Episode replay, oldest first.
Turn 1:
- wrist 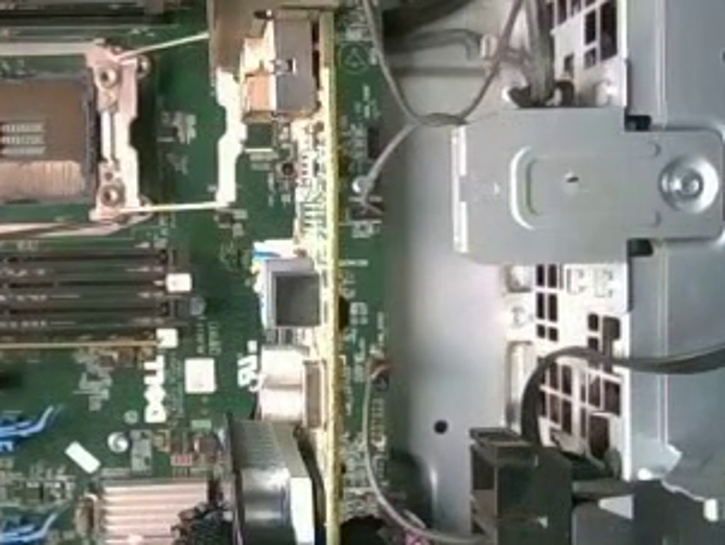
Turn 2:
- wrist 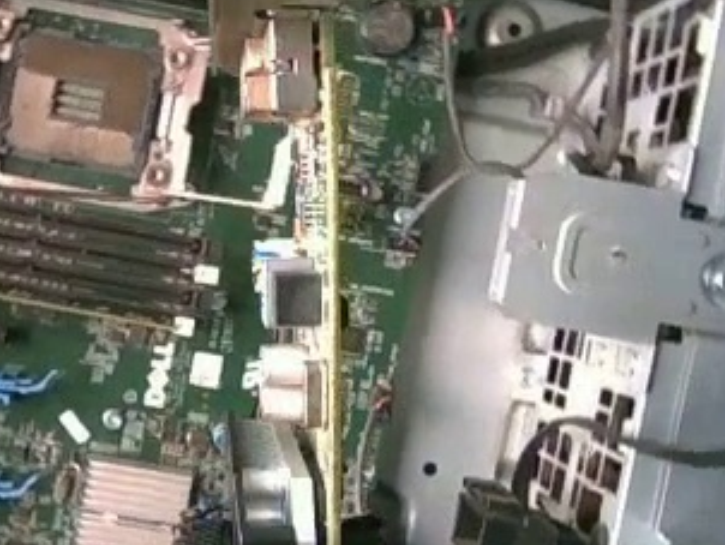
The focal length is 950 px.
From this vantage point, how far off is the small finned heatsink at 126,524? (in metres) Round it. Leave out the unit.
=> 0.36
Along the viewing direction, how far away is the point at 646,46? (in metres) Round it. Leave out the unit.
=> 0.37
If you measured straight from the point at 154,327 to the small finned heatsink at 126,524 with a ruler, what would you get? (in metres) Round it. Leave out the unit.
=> 0.08
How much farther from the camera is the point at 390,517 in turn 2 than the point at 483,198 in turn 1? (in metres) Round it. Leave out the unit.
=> 0.09
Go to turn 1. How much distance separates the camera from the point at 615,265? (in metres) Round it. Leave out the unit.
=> 0.32
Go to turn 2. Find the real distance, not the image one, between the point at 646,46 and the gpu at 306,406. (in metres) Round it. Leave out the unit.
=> 0.27
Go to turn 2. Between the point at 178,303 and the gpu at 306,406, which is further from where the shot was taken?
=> point at 178,303
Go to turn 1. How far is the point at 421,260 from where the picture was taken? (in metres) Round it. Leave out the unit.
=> 0.40
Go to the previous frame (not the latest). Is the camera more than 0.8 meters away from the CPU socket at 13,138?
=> No.
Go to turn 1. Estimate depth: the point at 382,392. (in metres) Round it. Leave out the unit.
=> 0.38
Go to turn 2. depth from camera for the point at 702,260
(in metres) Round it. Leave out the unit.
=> 0.32
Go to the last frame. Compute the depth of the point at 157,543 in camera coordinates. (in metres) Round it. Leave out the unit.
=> 0.36
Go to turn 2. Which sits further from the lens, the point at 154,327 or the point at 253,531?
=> point at 154,327
